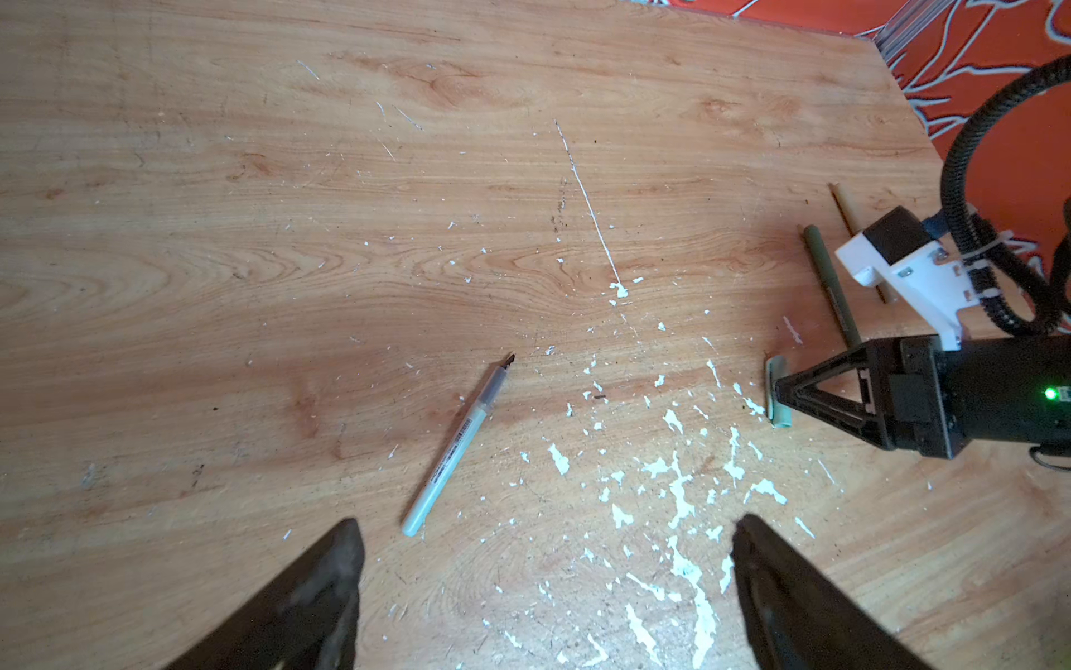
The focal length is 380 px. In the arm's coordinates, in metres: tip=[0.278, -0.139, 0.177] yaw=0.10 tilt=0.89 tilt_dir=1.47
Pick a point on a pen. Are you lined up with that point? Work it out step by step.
Pen: pixel (481, 408)
Spot straight below the gripper: (479, 509)
Offset right in the image ≈ -0.002 m
Offset up in the image ≈ 0.060 m
Image right, in the arm's axes = (cos(yaw), sin(yaw)) = (cos(0.10), sin(0.10)) = (0.995, 0.100)
Image up, in the arm's axes = (-sin(yaw), cos(yaw)) = (-0.100, 0.995)
Move = offset right × image right + offset up × image up = -0.002 × (0.995, 0.100) + 0.060 × (-0.100, 0.995) = (-0.008, 0.059) m
Goal = tip + move = (0.278, -0.139) + (-0.008, 0.059) = (0.270, -0.080) m
Distance to move = √((-0.008)² + 0.059²) = 0.060 m
Lined up (within 0.02 m)? 0.060 ≥ 0.02, so no
